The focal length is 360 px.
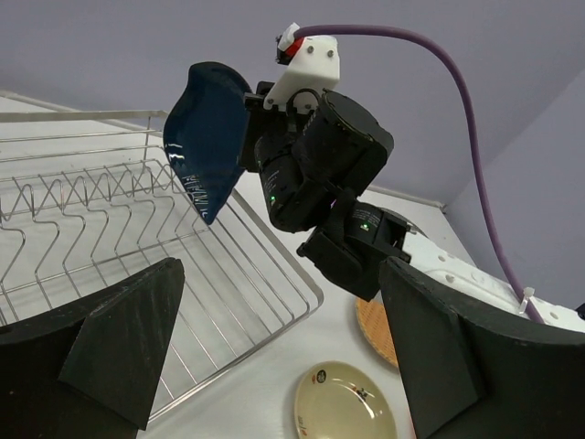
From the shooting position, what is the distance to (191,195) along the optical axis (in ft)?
1.67

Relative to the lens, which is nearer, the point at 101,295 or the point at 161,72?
the point at 101,295

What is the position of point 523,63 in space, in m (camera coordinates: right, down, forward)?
(0.505, -0.356, 0.782)

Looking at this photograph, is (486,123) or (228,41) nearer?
(228,41)

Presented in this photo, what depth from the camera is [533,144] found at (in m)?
0.89

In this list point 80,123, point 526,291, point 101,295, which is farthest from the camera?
point 80,123

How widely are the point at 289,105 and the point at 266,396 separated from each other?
0.34 metres

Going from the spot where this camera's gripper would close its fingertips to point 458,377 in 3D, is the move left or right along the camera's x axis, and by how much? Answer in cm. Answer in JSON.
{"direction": "right", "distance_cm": 4.3}

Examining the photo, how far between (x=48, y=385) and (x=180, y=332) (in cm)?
40.0

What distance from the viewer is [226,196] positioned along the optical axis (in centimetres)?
47.8

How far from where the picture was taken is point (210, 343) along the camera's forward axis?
45.4 centimetres

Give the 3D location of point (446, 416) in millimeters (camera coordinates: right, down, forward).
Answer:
(37, 47, 87)

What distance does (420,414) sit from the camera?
0.10 meters

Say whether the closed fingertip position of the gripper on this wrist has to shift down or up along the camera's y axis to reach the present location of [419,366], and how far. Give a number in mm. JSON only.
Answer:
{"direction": "down", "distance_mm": 26}

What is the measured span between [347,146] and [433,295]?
187mm

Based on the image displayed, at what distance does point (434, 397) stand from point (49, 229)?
0.52 metres

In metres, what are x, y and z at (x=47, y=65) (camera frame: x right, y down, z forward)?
(-0.423, -0.271, 0.603)

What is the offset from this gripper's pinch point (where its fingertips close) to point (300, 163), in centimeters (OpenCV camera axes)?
(1.0, -6.6, 14.3)

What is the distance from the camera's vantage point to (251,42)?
2.105ft

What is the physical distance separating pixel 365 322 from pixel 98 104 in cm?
62.7

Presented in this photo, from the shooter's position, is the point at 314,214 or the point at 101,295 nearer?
the point at 101,295

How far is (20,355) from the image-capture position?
63mm

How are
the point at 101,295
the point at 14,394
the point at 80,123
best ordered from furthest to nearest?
the point at 80,123 > the point at 101,295 > the point at 14,394

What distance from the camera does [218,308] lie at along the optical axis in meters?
0.49

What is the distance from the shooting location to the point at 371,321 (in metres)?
0.59

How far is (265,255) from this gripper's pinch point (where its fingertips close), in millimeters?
458

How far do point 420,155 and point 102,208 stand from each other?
74.8 centimetres
